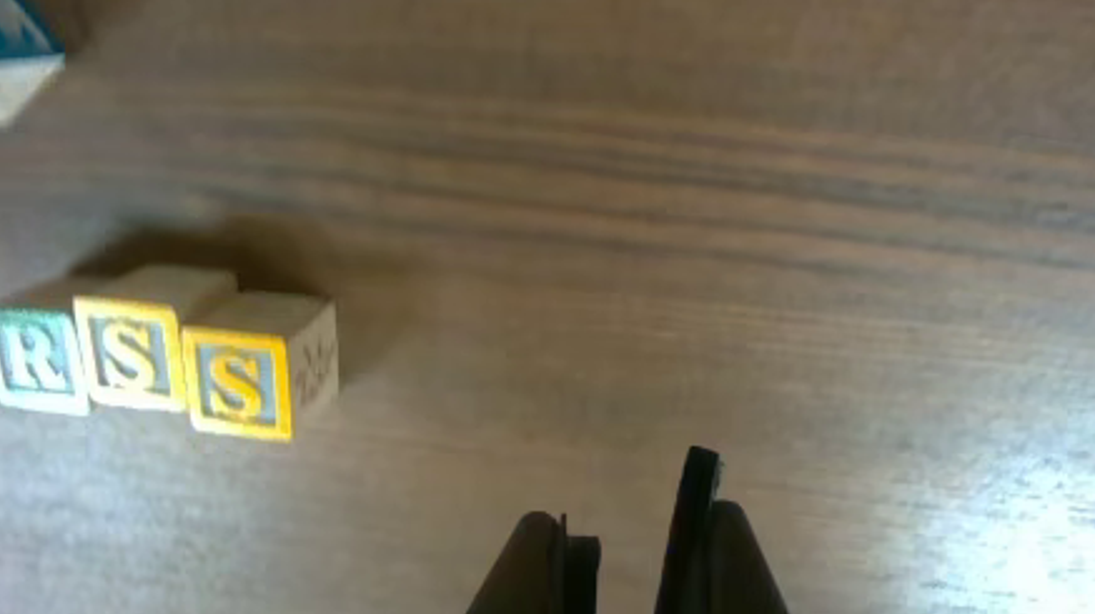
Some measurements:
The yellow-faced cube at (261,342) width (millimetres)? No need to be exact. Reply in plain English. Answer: The real width of the yellow-faced cube at (261,342) is roughly 40 mm.
